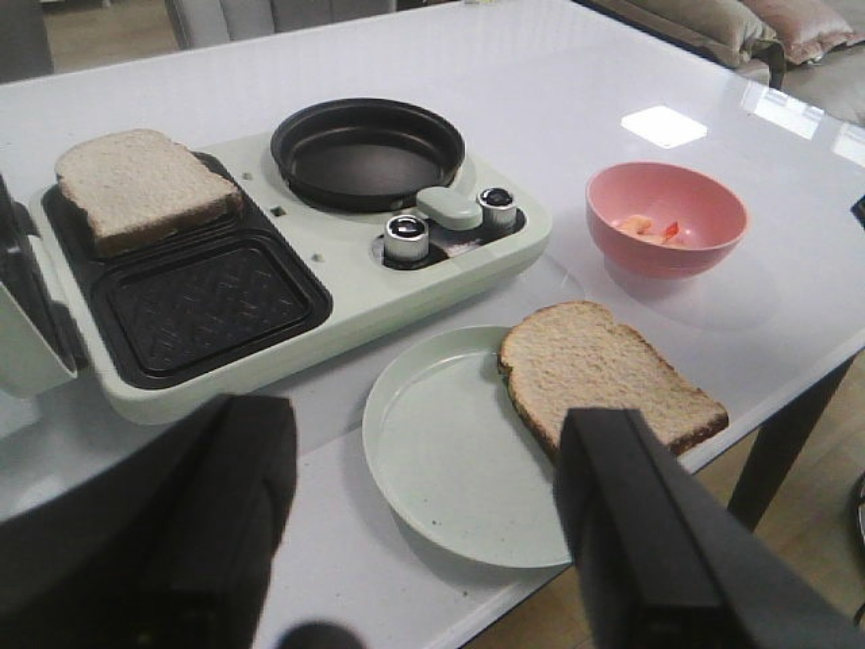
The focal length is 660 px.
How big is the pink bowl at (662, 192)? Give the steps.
Actual size: about 13.4 cm
Opposite edges: (587, 220), (748, 220)
Size in the image = 748 - 587 = 161 px
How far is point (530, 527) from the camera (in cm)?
39.3
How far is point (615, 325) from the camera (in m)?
0.480
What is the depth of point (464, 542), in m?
0.382
